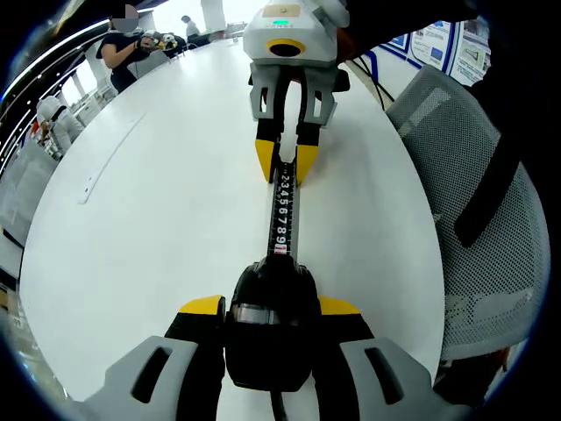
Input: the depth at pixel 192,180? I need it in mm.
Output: 222 millimetres
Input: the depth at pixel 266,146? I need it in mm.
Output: 187 millimetres
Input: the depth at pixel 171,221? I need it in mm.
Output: 194 millimetres
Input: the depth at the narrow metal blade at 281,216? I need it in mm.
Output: 192 millimetres
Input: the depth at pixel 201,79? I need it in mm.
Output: 431 millimetres
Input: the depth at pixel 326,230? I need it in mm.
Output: 185 millimetres
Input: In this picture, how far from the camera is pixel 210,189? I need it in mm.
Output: 213 millimetres
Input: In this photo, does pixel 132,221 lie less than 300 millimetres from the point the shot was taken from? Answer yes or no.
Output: yes
